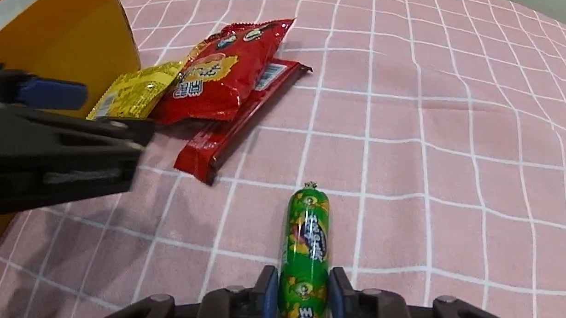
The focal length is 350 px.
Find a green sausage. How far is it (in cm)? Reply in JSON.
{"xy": [303, 283], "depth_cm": 13.4}
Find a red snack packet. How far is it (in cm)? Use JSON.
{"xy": [206, 152], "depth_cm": 20.5}
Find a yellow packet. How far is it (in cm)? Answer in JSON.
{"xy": [134, 94], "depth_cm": 21.9}
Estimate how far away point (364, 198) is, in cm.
19.8
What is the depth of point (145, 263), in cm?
18.1
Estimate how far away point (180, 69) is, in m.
0.23
